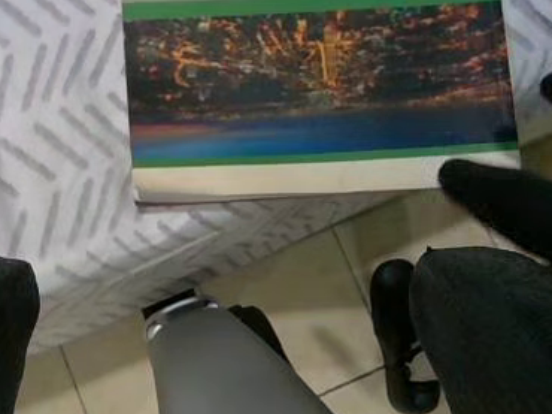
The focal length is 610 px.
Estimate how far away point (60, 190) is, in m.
0.296
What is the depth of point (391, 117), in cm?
30.0
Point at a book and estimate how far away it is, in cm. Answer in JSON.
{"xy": [317, 35], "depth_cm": 30.1}
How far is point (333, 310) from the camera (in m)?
0.754
